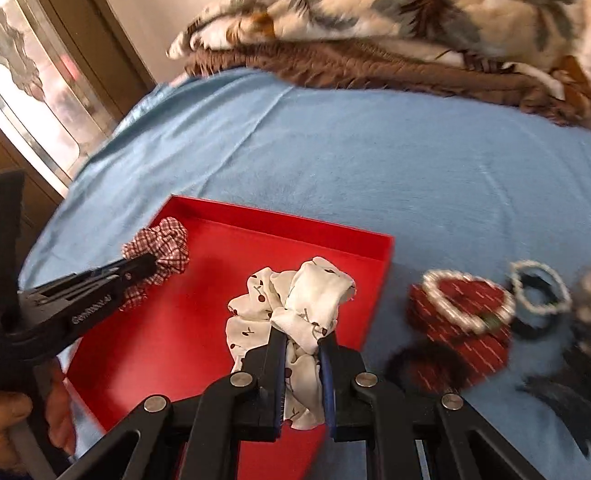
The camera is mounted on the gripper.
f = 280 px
point (228, 261) camera distance = 10 in.
point (334, 217) camera range = 10 in.
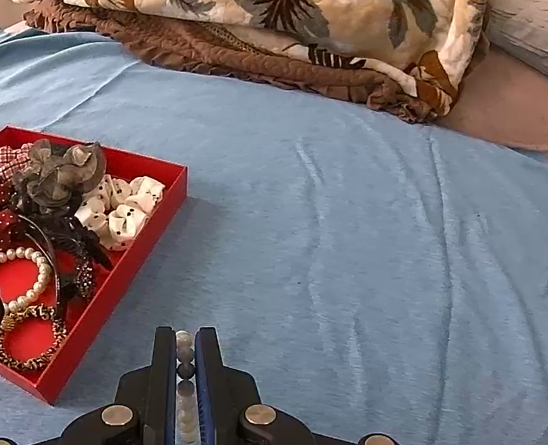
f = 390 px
point (132, 83) camera distance = 21 in.
point (509, 191) camera range = 18 in.
